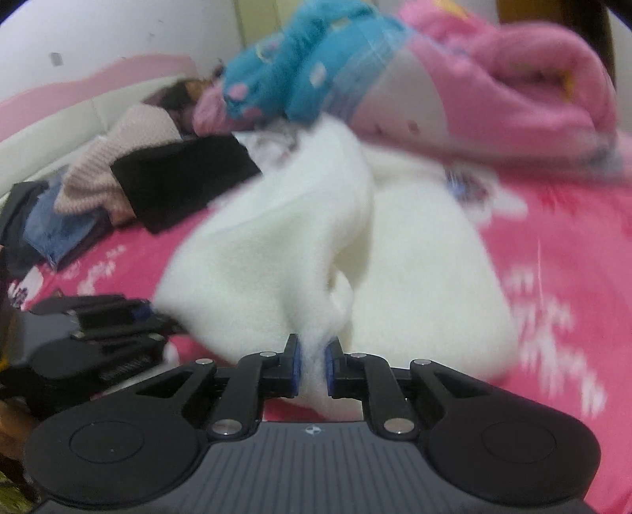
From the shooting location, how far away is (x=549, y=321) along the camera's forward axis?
19.5 centimetres

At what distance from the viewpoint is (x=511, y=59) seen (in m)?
0.359

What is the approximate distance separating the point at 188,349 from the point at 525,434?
0.262 m

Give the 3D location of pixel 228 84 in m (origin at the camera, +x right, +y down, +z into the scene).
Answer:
(-0.255, -0.549, 0.709)

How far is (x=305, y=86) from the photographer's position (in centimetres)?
59.4

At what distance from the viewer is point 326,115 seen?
596 mm

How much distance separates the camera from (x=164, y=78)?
1143 mm

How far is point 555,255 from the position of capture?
0.852ft

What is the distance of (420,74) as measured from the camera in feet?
1.251

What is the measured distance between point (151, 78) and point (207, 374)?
1.632 metres

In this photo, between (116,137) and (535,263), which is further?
(116,137)

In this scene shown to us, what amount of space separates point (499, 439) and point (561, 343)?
0.685 feet

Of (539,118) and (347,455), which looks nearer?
(347,455)

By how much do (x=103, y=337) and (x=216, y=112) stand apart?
89.6cm

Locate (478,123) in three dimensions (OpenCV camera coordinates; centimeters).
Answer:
(26.9, -24.3, 38.5)

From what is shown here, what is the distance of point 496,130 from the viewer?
37.4 cm

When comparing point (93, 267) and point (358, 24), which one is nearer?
point (93, 267)

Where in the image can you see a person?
(14, 431)
